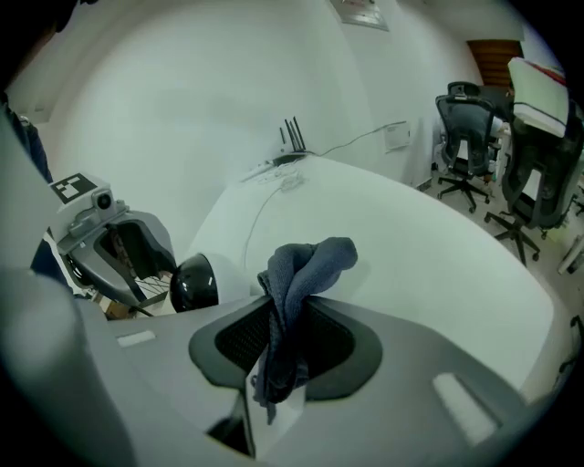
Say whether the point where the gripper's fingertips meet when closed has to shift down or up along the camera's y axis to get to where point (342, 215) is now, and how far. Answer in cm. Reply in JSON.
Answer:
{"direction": "up", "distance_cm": 7.8}

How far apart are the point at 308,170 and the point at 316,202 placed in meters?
0.258

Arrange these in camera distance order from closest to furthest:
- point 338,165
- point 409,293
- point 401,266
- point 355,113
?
1. point 409,293
2. point 401,266
3. point 338,165
4. point 355,113

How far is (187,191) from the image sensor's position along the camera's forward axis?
2.850ft

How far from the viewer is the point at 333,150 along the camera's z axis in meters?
0.812

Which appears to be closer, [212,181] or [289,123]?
[289,123]

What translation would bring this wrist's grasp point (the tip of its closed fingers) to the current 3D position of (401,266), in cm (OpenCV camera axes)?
(14.2, -0.7, 3.1)

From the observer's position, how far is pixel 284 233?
274 millimetres

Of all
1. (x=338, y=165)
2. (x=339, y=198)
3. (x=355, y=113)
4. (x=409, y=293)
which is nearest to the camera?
(x=409, y=293)

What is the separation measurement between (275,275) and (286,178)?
488 millimetres

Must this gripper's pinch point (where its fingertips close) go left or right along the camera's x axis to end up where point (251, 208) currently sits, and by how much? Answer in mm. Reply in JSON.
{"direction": "left", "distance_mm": 119}

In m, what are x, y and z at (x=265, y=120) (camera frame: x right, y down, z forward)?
(-0.163, -0.718, 0.769)

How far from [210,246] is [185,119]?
93.9 cm

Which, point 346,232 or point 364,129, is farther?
point 364,129

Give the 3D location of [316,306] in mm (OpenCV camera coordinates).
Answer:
(16, 49, 81)

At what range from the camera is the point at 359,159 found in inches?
33.49

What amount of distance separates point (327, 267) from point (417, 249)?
145 mm

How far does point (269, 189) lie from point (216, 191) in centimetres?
64.6

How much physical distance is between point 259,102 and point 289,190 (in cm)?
76.9

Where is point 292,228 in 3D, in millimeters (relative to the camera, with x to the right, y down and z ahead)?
(4, -1, 276)

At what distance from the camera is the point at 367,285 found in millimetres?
142

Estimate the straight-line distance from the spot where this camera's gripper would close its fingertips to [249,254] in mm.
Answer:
173

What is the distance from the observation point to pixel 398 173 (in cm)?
96.3

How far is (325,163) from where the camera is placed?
510 millimetres

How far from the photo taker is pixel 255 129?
0.785 metres

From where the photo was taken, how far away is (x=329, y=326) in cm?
6.9

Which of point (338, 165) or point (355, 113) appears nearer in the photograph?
point (338, 165)
